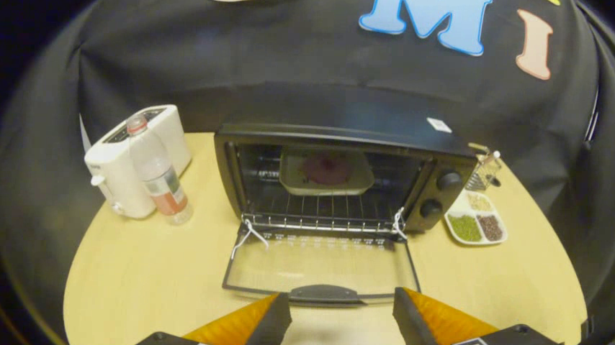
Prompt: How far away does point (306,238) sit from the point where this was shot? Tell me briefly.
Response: Maybe 360mm.

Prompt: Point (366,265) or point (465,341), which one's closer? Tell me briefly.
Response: Point (465,341) is closest.

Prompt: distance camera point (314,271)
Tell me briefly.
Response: About 310mm.

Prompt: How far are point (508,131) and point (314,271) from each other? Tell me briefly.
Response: That's roughly 762mm.

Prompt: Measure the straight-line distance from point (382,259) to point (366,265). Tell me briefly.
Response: The distance is about 28mm.

